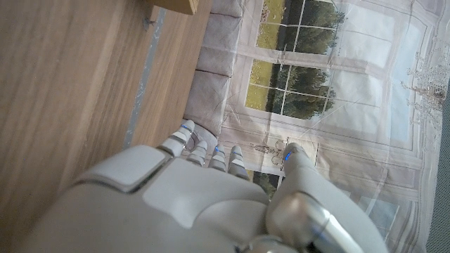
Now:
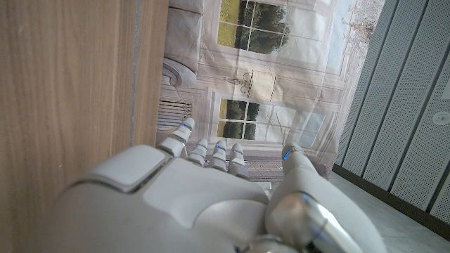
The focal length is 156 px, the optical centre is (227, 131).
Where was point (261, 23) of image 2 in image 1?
[298, 86]
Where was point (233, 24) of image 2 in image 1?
[264, 86]
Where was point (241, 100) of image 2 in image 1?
[272, 174]
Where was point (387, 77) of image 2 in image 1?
out of view
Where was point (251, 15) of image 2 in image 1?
[286, 77]
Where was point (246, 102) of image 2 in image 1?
[278, 177]
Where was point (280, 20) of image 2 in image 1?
[323, 83]
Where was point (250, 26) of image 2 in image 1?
[285, 89]
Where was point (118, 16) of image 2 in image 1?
[104, 68]
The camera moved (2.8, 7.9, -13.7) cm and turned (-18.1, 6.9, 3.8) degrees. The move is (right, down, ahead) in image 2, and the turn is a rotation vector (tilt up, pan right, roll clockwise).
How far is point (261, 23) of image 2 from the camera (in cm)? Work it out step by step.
In image 1: (298, 86)
Lens distortion: small, but non-square pixels can throw off triangulation
Depth ≈ 60.3 cm
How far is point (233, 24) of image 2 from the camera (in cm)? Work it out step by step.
In image 1: (264, 86)
Lens distortion: small, but non-square pixels can throw off triangulation
Depth ≈ 59.9 cm
